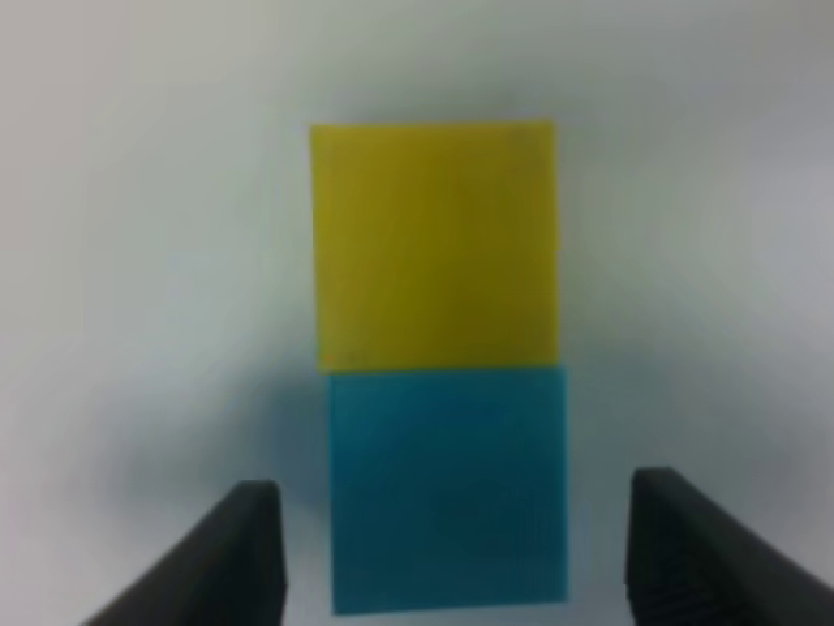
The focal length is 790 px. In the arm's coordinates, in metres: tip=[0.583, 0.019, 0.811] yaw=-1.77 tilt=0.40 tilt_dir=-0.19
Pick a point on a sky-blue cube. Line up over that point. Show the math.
Sky-blue cube: pixel (448, 485)
Spot straight below the gripper: (434, 502)
Error right in the image ≈ 0.003 m
Error up in the image ≈ 0.003 m
Image right, in the arm's axes = (cos(yaw), sin(yaw)) = (cos(-1.77), sin(-1.77)) = (-0.198, -0.980)
Image up, in the arm's axes = (-sin(yaw), cos(yaw)) = (0.980, -0.198)
Move = error right × image right + error up × image up = 0.003 × (-0.198, -0.980) + 0.003 × (0.980, -0.198) = (0.002, -0.004) m
New position = tip + move = (0.583, 0.019) + (0.002, -0.004) = (0.585, 0.015) m
Length of the move = √(0.002² + (-0.004)²) = 0.004 m
Lined up before the move (within 0.02 m)? 0.004 < 0.02, so yes
